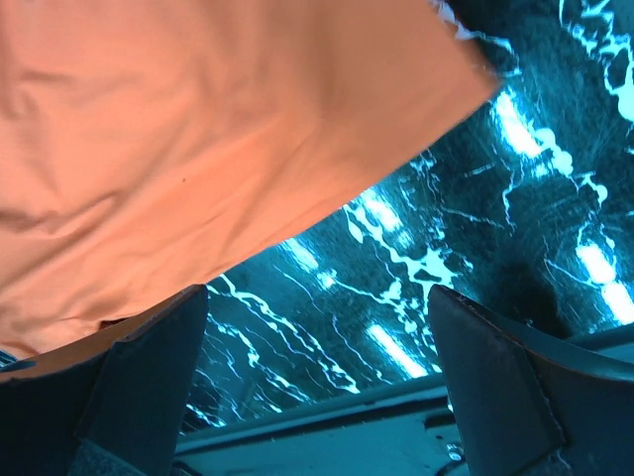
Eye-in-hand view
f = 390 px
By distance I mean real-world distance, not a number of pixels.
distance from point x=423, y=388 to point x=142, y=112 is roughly 293 millimeters
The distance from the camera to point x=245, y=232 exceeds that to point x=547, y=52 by 100 millimeters.
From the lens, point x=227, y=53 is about 196 millimeters away.
